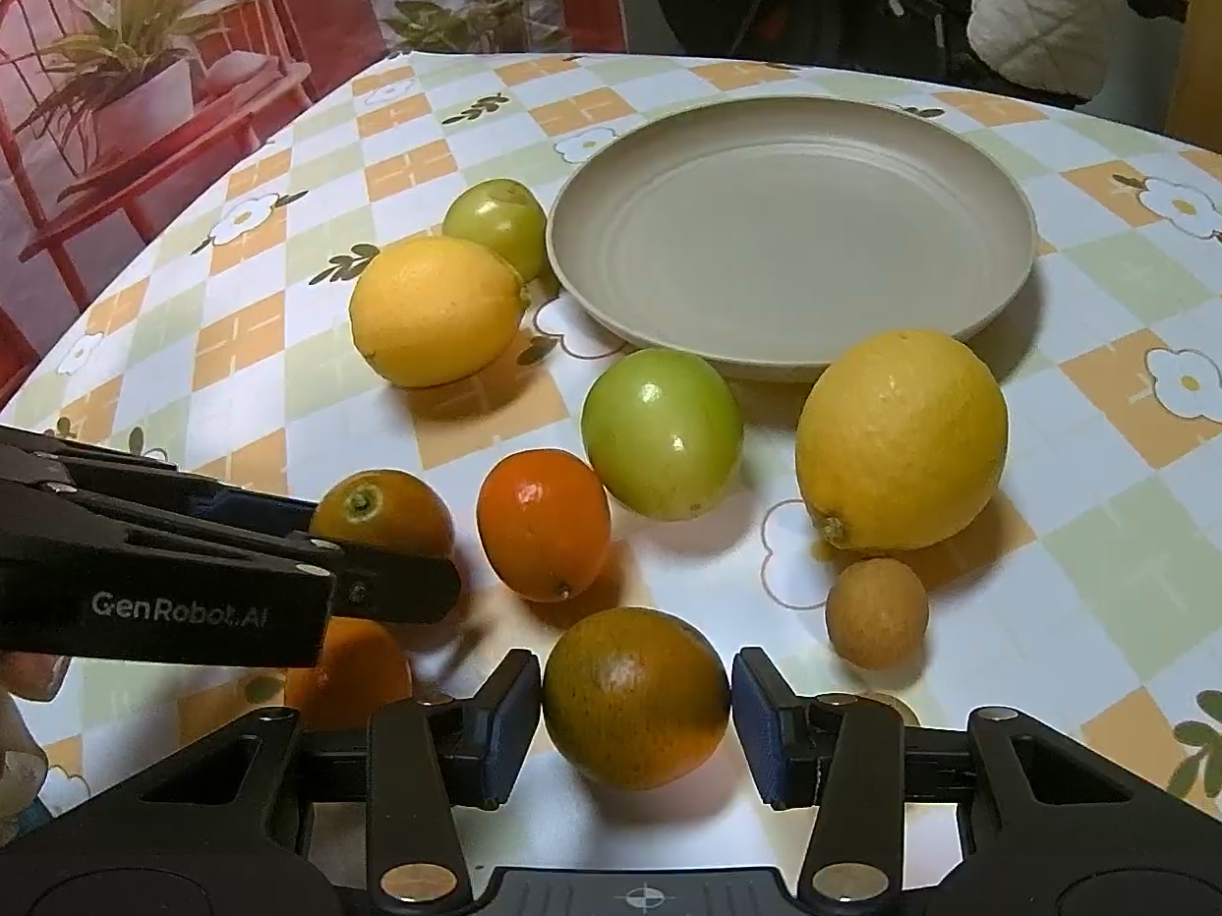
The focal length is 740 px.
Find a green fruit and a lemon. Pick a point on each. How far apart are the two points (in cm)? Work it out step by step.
Green fruit: at (661, 419), depth ≈ 20.0 cm
Lemon: at (901, 436), depth ≈ 16.9 cm
Offset across the image ≈ 5.8 cm
Depth offset = 20.0 − 16.9 = 3.1 cm
Straight-line distance = √(offset across the image² + depth offset²) = √(5.8² + 3.1²) = 6.6 cm
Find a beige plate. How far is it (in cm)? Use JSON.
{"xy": [759, 237], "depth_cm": 29.4}
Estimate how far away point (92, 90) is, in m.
0.62
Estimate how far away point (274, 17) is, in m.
0.72
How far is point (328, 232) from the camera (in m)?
0.38
